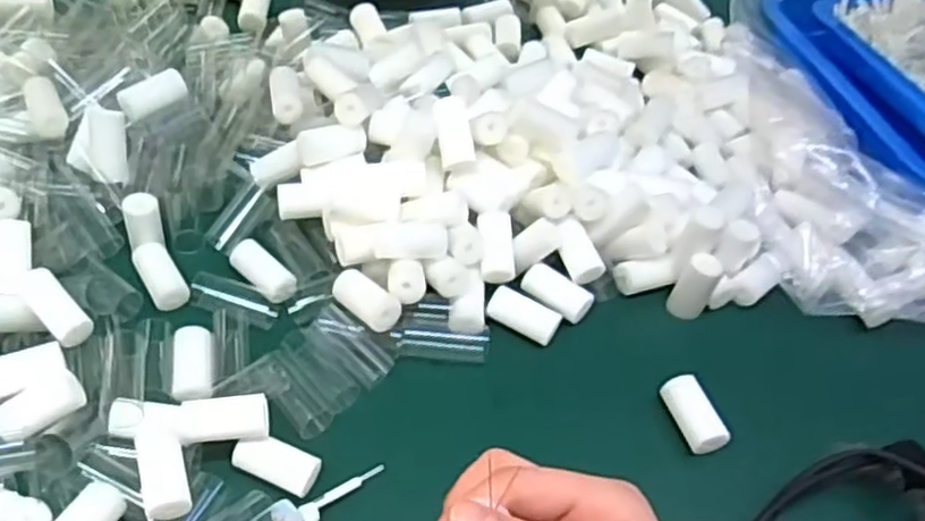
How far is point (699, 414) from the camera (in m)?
0.42
